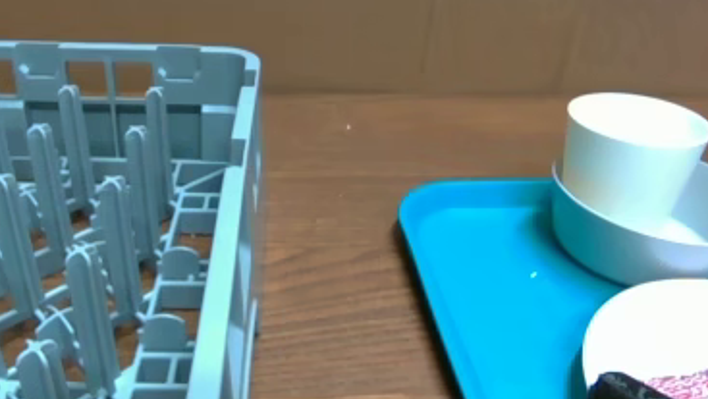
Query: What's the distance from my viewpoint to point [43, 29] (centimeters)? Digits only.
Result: 54.1
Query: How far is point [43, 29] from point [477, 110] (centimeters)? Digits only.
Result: 41.2
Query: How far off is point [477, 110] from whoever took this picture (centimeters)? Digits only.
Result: 61.1
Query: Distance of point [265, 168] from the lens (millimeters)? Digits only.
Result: 488
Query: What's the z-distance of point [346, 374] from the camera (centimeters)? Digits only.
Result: 32.2
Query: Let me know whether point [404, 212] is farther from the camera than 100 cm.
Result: no
